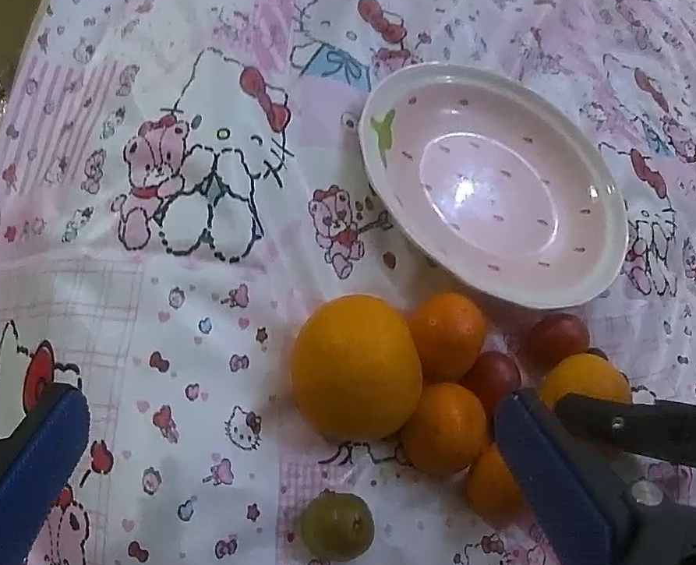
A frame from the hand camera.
> Give me the depth of the small green fruit at x=336, y=524. I need it in inches.
About 6.7 inches.
> If I'm looking through this camera, how far away is the point at x=32, y=37? I need it in inches.
9.9 inches, roughly.
> The small green fruit at x=336, y=524 and the point at x=178, y=508: distance? I need it in inches.
Roughly 2.5 inches.
> closer one? the point at x=12, y=32 / the point at x=419, y=329
I'd say the point at x=419, y=329.
> What is the depth value of the point at x=683, y=436? I need it in inches.
That's 5.2 inches.
> I want to know how far the point at x=157, y=143 is from the camera. I need it in inches.
Somewhere near 9.4 inches.
